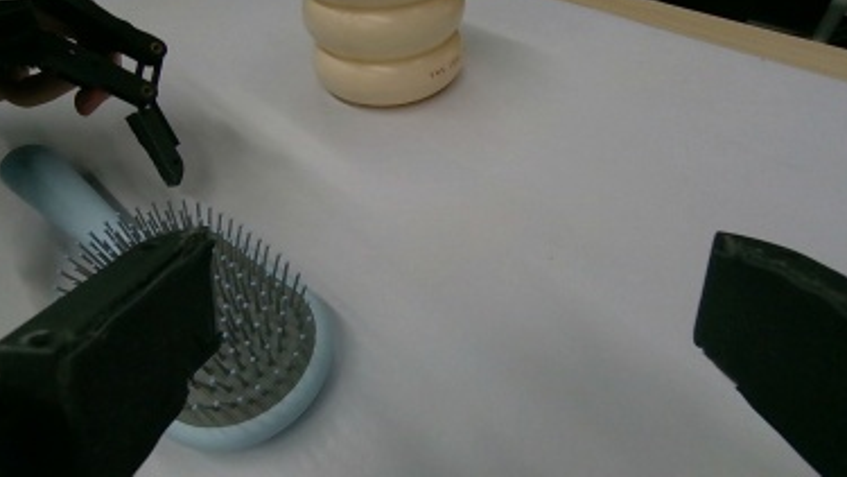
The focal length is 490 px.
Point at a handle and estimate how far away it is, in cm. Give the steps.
Location: (41, 177)
Edge pixels: (41, 212), (76, 171)
Apparent size = √((76 − 41)² + (212 − 171)²) = 54 px
Actual size ≈ 2.7 cm
Depth = focal length × actual size ÷ apparent size = 490 × 2.7 ÷ 54 = 24.5 cm
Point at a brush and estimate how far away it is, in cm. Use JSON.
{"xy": [256, 385], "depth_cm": 17.2}
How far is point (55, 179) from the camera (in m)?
0.255
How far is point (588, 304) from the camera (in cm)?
20.6
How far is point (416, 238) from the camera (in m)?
0.239
